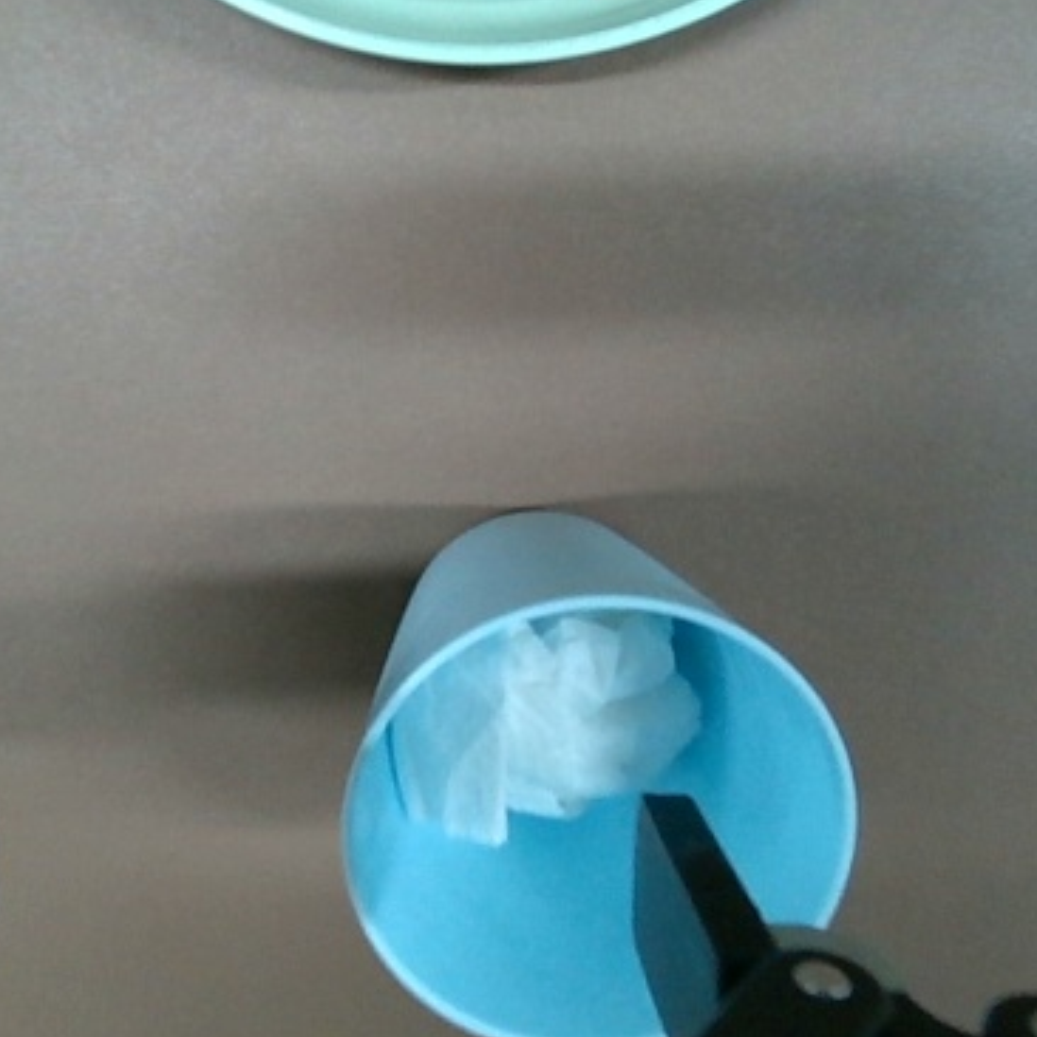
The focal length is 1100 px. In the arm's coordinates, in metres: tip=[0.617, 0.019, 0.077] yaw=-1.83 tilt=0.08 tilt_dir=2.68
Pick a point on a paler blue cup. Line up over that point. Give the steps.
Paler blue cup: at (508, 936)
Where the gripper would land: (342, 653)
Error right in the picture ≈ 0.031 m
Error up in the picture ≈ -0.029 m
Picture right, in the arm's axes = (cos(yaw), sin(yaw)) = (cos(-1.83), sin(-1.83)) = (-0.256, -0.967)
Picture up, in the arm's axes = (-sin(yaw), cos(yaw)) = (0.967, -0.256)
Move = error right · picture right + error up · picture up = 0.031 · (-0.256, -0.967) + (-0.029) · (0.967, -0.256) = (-0.036, -0.023) m
Goal = tip + move = (0.617, 0.019) + (-0.036, -0.023) = (0.581, -0.004) m
Length of the move = √((-0.036)² + (-0.023)²) = 0.043 m
Lined up before moving (within 0.02 m)? 0.043 ≥ 0.02, so no
